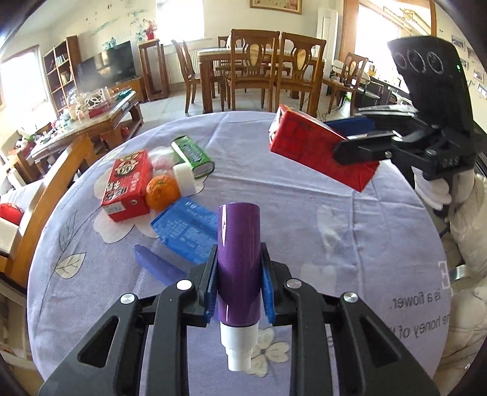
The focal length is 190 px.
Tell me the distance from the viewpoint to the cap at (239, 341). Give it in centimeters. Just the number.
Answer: 7.9
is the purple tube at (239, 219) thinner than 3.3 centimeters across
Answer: Yes.
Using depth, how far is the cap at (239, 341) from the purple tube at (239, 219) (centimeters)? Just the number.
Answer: 6.6
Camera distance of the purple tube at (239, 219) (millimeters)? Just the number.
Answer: 92
